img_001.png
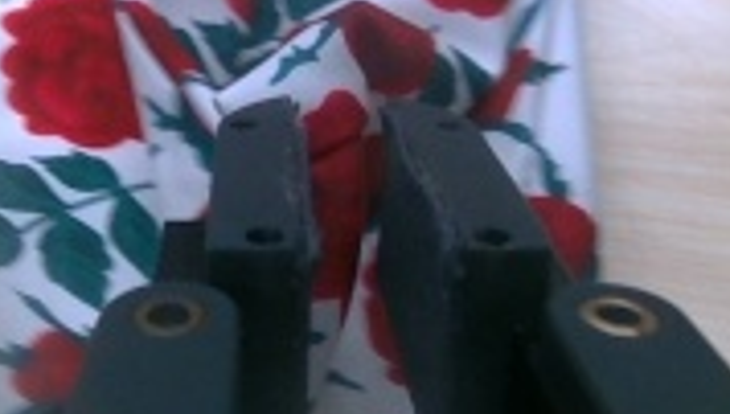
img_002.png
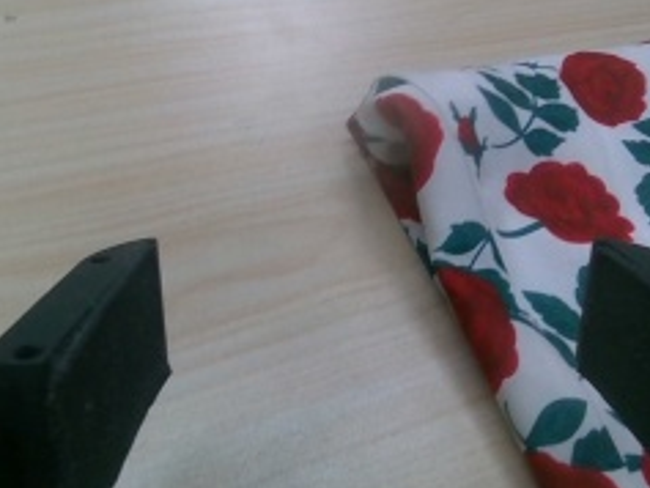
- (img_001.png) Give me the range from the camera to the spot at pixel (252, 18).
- 15.8 cm
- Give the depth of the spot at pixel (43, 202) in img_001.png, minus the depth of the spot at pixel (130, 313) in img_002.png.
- 4.3 cm
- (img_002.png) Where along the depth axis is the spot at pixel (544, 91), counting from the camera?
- 18.7 cm
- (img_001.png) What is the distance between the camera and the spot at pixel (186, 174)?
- 13.3 cm
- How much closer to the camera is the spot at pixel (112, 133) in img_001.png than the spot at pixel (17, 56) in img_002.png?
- 6.9 cm
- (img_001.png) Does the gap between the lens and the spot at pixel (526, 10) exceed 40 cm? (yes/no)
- no
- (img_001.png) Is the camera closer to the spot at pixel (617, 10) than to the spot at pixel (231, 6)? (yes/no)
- no
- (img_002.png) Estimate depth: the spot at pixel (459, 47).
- 23.4 cm
